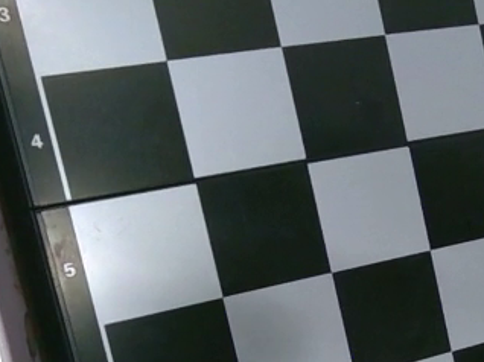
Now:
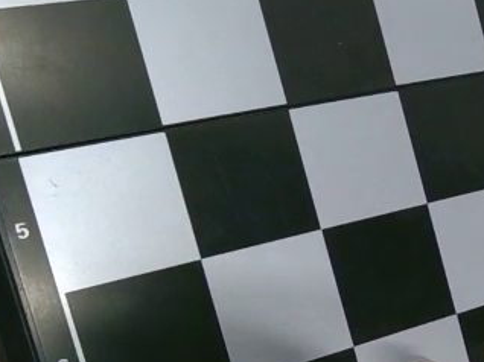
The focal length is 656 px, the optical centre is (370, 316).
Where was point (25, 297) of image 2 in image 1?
[70, 328]
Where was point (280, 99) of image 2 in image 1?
[300, 154]
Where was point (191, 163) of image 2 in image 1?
[217, 212]
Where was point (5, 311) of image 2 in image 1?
[53, 339]
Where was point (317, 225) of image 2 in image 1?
[328, 269]
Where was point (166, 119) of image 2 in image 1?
[197, 172]
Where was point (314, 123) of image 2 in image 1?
[330, 176]
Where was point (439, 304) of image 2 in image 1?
[436, 342]
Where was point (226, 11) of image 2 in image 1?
[255, 74]
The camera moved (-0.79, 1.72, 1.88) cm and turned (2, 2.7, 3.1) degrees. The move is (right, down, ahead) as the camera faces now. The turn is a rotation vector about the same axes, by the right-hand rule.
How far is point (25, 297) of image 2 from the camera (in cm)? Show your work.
Same point in image 1: (70, 328)
Lens distortion: small
Without the rotation = (70, 328) rotated by (-2, -2.7, -3.1) degrees = (33, 369)
Disparity in y = 369 - 297 = 72 px
Pixels from centre = 369 - 316 = 53 px
Depth = (focal length * move down - pixels from centre * move ahead) / disparity = (656 * 1.72 - 53 * 1.88) / 72 = (1128.32 - 99.64) / 72 = 1028.68 / 72 = 14.3 cm
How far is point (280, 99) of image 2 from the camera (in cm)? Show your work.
Same point in image 1: (300, 154)
Lens distortion: small
Without the rotation = (300, 154) rotated by (-2, -2.7, -3.1) degrees = (261, 182)
Disparity in y = 182 - 99 = 83 px
Pixels from centre = 182 - 316 = -134 px
Depth = (focal length * move down - pixels from centre * move ahead) / disparity = (656 * 1.72 - (-134) * 1.88) / 83 = (1128.32 - (-251.92)) / 83 = 1380.24 / 83 = 16.6 cm
